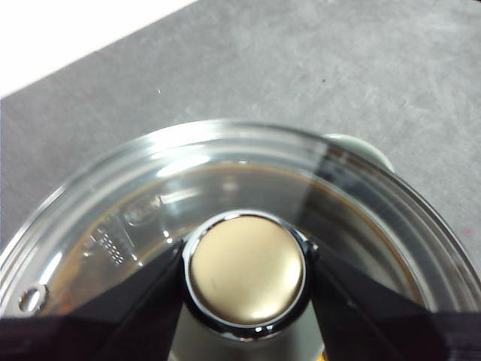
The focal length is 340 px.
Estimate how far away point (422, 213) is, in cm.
18.0
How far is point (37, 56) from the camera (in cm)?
45.4
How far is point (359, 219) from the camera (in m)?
0.195
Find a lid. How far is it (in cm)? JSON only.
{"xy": [237, 192], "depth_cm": 21.6}
